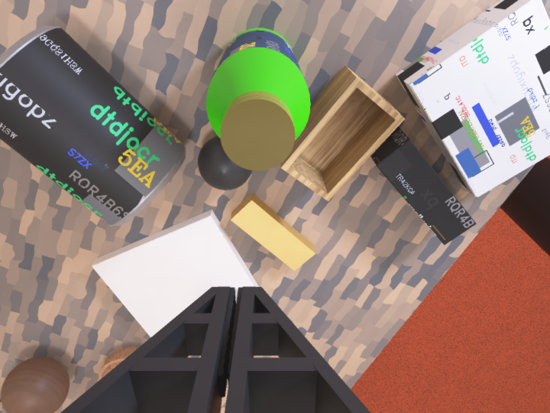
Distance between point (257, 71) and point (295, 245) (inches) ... 7
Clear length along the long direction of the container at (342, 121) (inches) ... 3
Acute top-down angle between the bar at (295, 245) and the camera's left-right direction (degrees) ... 45
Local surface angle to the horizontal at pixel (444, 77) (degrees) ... 0
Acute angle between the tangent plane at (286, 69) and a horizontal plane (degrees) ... 66
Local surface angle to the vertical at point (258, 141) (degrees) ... 90
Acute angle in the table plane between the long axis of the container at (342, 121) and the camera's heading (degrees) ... 41
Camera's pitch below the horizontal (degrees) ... 61
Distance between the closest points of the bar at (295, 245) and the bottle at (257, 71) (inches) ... 3
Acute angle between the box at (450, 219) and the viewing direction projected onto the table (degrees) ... 39
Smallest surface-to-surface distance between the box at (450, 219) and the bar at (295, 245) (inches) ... 3
